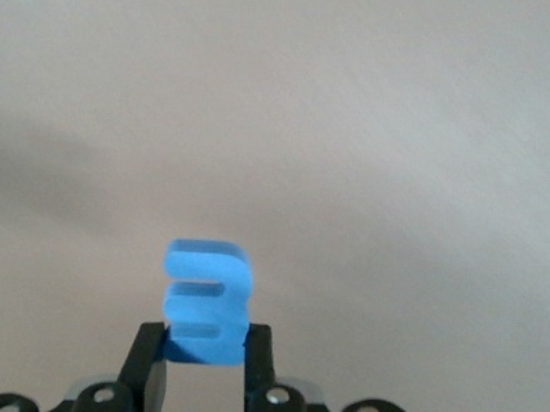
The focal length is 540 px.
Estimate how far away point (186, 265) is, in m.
0.14
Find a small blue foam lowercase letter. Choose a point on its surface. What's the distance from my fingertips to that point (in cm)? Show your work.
Where the fingertips would meet: at (203, 371), depth ≈ 16.4 cm
Small blue foam lowercase letter: at (206, 303), depth ≈ 14.7 cm
Forward = object depth − fingertip depth = 14.7 − 16.4 = -1.7 cm
Right of the fingertips ≈ 0.2 cm
Down from the fingertips ≈ -2.5 cm
Distance = √(forward² + right² + down²) = √((-1.7)² + 0.2² + (-2.5)²) = 3.0 cm
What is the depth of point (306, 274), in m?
0.29
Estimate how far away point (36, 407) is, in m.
0.12
